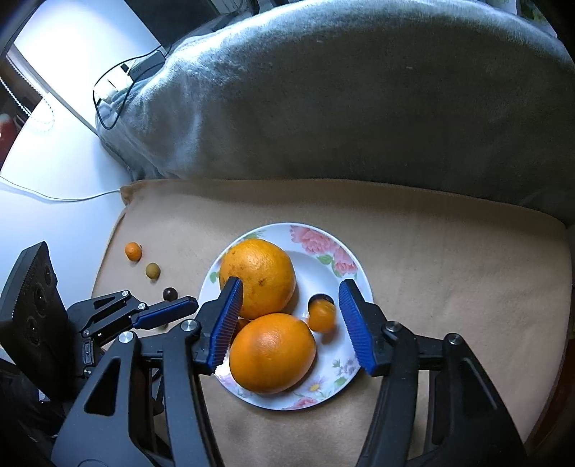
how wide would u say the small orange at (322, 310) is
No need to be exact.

Looks like 2 centimeters.

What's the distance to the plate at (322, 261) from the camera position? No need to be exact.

About 20 centimeters.

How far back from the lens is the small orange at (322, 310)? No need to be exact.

16 centimeters, roughly.

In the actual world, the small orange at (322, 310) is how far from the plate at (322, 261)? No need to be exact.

5 centimeters or so.

